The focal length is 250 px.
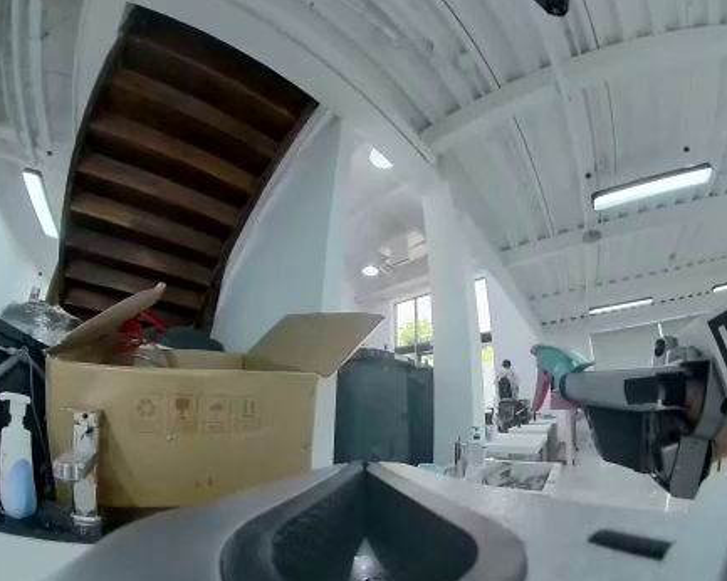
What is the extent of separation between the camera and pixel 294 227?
1.359 meters

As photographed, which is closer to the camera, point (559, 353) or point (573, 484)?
point (559, 353)

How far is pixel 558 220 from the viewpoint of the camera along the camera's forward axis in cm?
244.2

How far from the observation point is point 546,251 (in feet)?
8.792

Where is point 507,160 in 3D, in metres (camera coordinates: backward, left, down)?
(-1.925, -1.184, -1.124)

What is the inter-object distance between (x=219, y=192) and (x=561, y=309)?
526.7 cm

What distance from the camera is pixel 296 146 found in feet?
6.058

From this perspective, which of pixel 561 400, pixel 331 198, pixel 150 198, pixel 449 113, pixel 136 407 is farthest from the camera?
pixel 449 113

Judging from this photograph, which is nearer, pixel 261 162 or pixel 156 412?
pixel 156 412

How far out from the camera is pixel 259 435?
1.366ft

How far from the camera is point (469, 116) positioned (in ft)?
4.903

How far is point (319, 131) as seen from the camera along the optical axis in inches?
65.26

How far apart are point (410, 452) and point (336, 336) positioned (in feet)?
3.146

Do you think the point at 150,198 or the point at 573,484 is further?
the point at 573,484

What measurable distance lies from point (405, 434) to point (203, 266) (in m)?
1.928

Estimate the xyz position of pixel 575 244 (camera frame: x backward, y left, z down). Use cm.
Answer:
(-245.6, -237.6, -62.1)

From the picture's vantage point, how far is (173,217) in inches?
61.71

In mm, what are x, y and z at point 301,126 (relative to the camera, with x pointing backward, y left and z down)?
(-1500, 377, -1046)

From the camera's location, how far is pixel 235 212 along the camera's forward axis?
1.738 m

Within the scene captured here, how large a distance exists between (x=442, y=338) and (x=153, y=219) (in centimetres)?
207.9

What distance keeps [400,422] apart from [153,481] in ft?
3.749

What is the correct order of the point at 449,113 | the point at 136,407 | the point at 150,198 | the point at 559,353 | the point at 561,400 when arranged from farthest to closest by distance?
the point at 449,113 > the point at 150,198 > the point at 136,407 > the point at 559,353 > the point at 561,400

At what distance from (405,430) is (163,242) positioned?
2082mm
